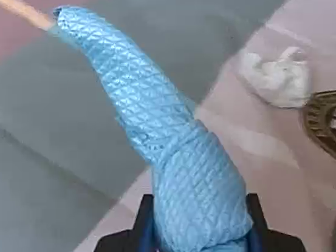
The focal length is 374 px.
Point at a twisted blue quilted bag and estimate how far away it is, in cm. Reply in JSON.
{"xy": [153, 111], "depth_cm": 12.4}
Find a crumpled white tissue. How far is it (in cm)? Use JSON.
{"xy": [275, 72], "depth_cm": 27.7}
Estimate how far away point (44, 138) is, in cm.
23.1
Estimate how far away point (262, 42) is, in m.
0.350
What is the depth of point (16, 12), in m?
0.317
